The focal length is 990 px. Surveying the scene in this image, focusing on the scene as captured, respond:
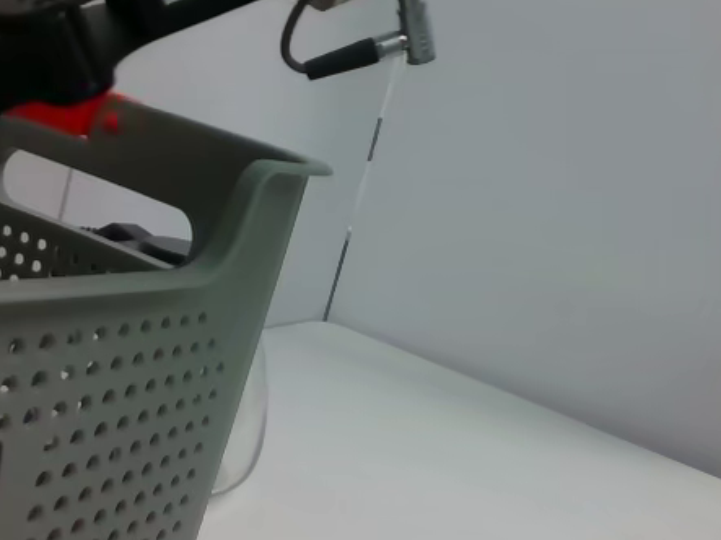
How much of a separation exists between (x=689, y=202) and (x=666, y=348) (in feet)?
0.419

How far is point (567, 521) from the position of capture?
0.635 meters

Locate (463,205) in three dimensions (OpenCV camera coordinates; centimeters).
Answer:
(9.6, -6.0, 92.2)

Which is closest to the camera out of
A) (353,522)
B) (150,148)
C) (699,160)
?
(150,148)

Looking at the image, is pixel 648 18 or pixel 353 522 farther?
pixel 648 18

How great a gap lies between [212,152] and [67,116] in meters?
0.082

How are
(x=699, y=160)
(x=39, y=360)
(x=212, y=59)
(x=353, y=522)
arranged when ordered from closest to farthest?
(x=39, y=360) → (x=353, y=522) → (x=212, y=59) → (x=699, y=160)

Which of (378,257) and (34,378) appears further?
(378,257)

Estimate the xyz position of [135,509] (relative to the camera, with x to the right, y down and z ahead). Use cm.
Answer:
(-7.3, 7.8, 32.3)

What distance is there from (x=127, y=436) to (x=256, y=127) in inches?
19.54

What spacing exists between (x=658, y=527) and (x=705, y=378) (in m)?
0.217

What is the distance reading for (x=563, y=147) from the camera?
881 mm

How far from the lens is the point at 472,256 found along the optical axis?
92.1 cm

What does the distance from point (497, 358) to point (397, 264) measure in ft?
0.428

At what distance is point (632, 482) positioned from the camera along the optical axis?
752 millimetres

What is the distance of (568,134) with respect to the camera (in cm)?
87.8

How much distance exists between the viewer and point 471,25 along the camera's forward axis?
90.6 centimetres

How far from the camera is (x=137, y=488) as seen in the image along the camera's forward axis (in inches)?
12.53

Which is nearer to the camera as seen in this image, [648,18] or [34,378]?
[34,378]

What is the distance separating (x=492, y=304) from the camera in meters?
0.917

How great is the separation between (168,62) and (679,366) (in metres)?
0.499

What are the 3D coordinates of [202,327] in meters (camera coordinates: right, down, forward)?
(-0.051, 0.019, 0.322)

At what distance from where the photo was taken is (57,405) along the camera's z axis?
0.272 meters
